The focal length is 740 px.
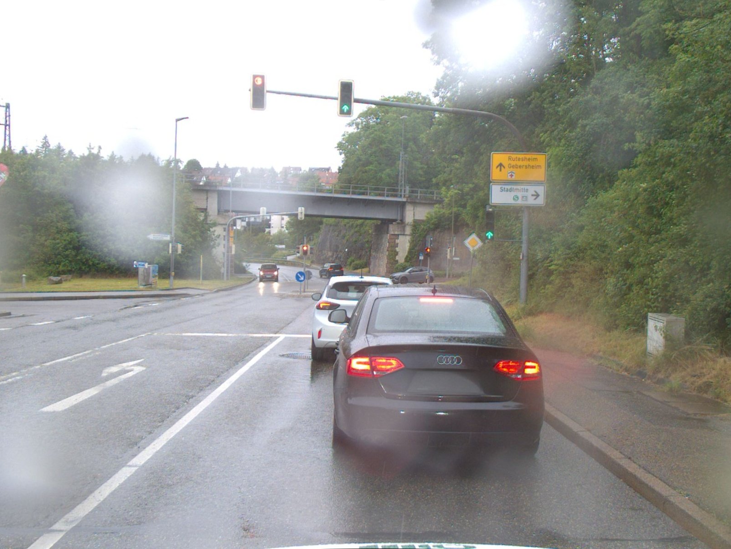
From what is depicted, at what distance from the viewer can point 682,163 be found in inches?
490

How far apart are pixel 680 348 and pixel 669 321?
16.7 inches

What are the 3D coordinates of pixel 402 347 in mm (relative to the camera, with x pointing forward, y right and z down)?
(5578, 277, 530)

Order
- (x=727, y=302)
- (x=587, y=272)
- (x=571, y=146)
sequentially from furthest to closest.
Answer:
1. (x=571, y=146)
2. (x=587, y=272)
3. (x=727, y=302)

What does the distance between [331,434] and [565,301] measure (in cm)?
1476

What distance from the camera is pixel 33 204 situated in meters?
59.8

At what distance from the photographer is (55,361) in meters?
12.4

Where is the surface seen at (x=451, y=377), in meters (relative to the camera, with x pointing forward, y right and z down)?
(5.56, 0.65, 0.74)

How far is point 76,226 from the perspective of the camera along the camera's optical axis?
60.0 meters

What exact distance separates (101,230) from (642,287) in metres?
54.9

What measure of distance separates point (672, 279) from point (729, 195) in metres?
1.88

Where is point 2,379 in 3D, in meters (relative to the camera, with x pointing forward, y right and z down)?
(10.49, -5.10, 1.40)

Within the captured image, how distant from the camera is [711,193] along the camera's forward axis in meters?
11.2

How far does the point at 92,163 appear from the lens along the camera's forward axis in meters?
64.0

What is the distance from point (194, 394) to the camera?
910 centimetres

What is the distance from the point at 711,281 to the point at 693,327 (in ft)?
2.42

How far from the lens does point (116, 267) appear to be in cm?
6034

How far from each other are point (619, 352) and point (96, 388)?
335 inches

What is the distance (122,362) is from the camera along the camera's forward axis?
12256 mm

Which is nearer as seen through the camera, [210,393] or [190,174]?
[210,393]

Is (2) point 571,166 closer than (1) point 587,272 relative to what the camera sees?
No

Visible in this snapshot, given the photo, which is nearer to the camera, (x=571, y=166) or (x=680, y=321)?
(x=680, y=321)

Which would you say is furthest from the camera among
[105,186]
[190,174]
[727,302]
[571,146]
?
[190,174]
